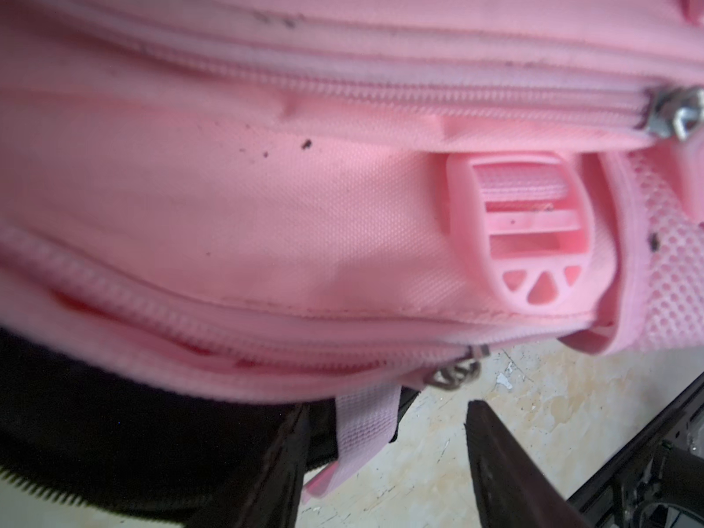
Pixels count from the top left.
What's the camera depth reading for the point at (245, 197)? No need to be exact.
Answer:
It's roughly 76 millimetres from the lens.
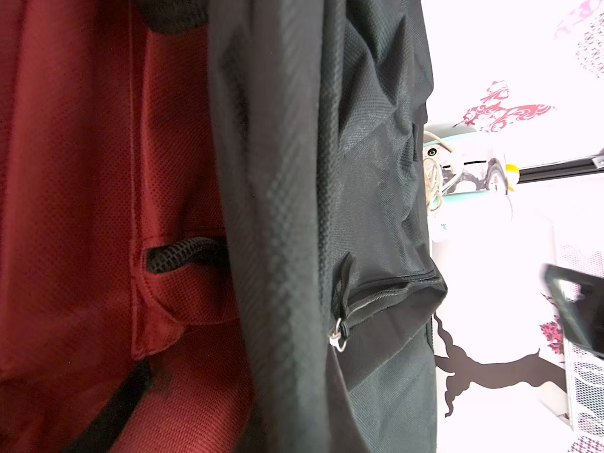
What's the camera depth reading for the point at (2, 202)? No need to be exact.
Answer:
It's roughly 58 millimetres from the lens.
